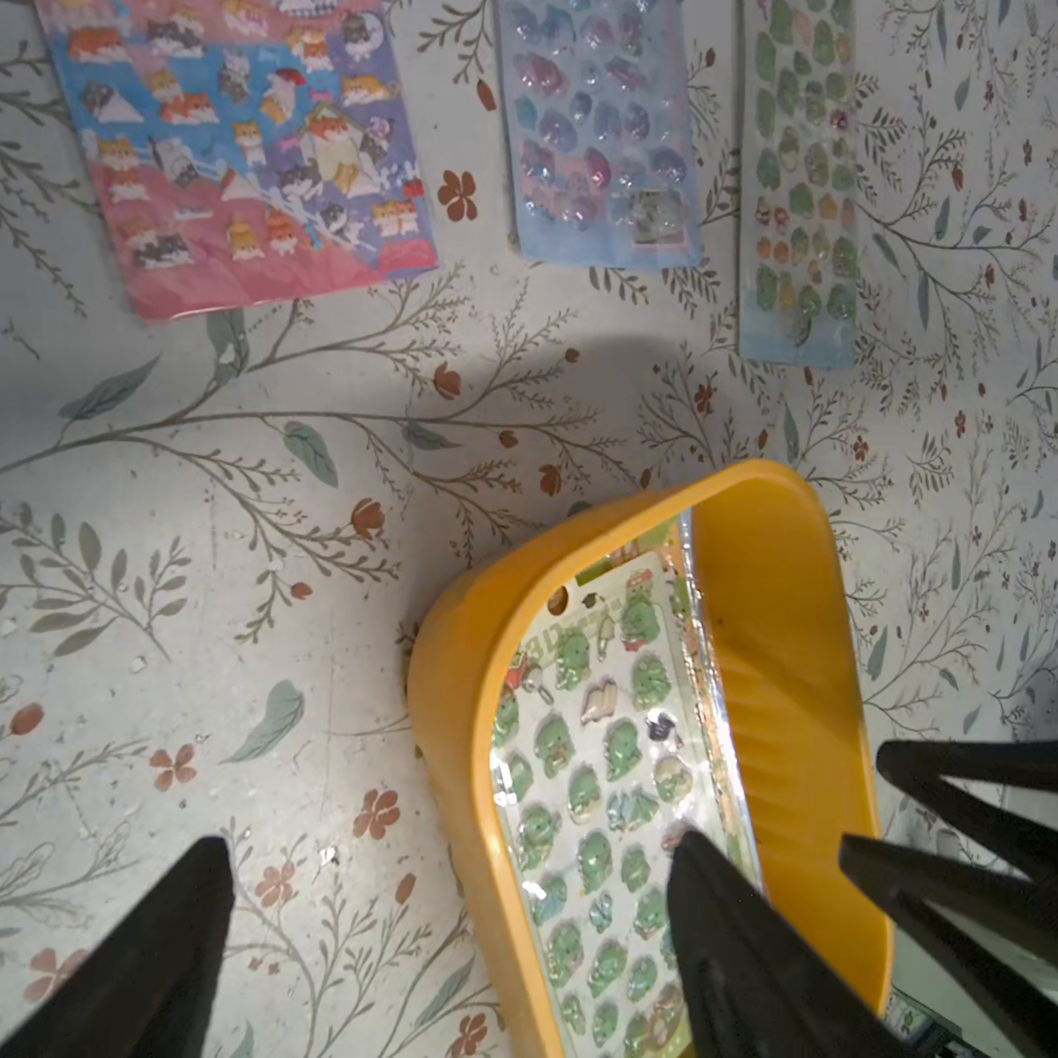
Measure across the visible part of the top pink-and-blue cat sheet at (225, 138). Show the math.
Actual size ≈ 9.4 cm
Opposite edges: (89, 163), (402, 107)
Apparent size = √((402 - 89)² + (163 - 107)²) = 318 px
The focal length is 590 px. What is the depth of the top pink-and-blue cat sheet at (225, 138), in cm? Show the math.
Depth = focal length × actual size / apparent size = 590 × 9.4 / 318 = 17.4 cm
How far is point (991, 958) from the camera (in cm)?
15.7
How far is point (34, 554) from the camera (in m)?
0.149
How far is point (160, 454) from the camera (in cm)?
16.2
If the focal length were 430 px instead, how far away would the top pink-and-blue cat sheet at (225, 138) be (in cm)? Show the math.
Depth = focal length × actual size / apparent size = 430 × 9.4 / 318 = 12.7 cm
